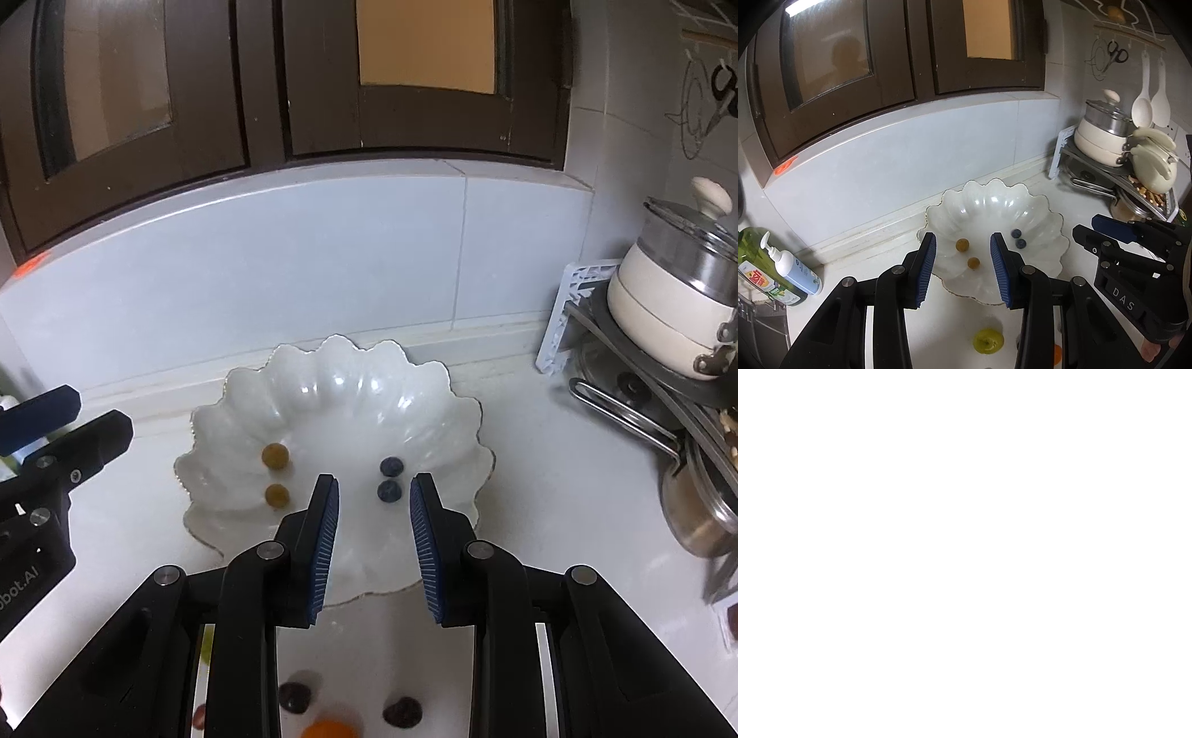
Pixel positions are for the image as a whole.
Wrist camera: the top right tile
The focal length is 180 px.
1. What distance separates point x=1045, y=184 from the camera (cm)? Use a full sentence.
Point x=1045, y=184 has a depth from the camera of 49.9 cm.
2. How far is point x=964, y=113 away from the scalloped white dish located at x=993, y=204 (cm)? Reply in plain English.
Straight-line distance, point x=964, y=113 to the scalloped white dish located at x=993, y=204: 21.7 cm.
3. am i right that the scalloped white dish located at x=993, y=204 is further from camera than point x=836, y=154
yes
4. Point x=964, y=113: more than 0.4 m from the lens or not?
no
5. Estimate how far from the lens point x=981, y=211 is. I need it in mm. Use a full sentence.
The distance between the lens and point x=981, y=211 is 412 mm.
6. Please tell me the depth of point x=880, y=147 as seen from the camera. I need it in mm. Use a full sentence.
Point x=880, y=147 sits 273 mm from the camera.
